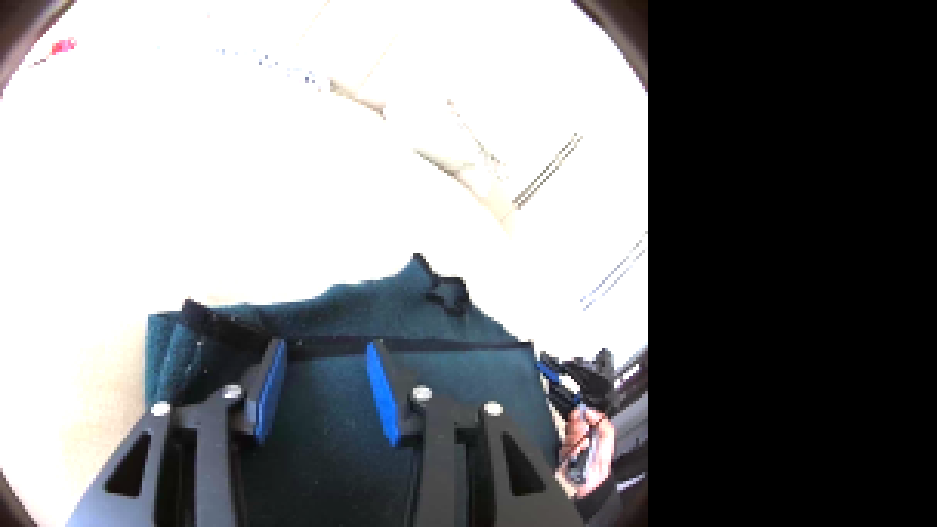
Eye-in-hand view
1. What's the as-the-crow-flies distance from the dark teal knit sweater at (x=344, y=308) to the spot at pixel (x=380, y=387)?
~6.9 centimeters
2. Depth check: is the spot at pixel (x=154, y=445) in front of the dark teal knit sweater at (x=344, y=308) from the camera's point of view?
Yes
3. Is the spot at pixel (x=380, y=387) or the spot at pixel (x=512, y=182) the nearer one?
The spot at pixel (x=380, y=387)
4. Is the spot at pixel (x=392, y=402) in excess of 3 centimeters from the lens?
Yes
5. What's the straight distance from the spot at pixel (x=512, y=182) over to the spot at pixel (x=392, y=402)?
~231.7 centimeters
